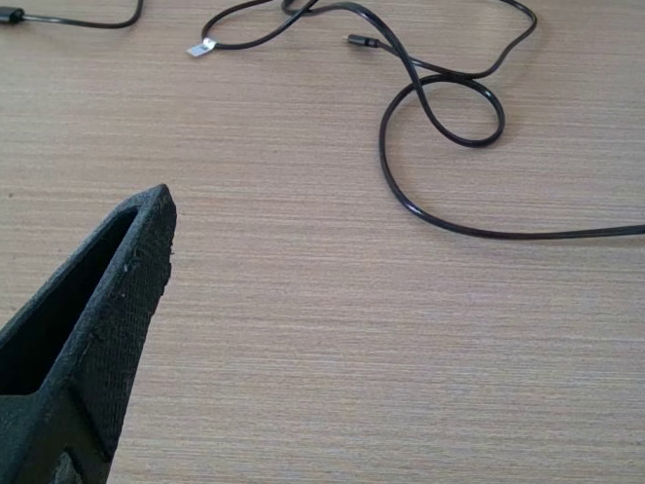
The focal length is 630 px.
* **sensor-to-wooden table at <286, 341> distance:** 26.9 centimetres.
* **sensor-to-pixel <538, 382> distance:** 25.2 centimetres.
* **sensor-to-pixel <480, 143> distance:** 33.7 centimetres.
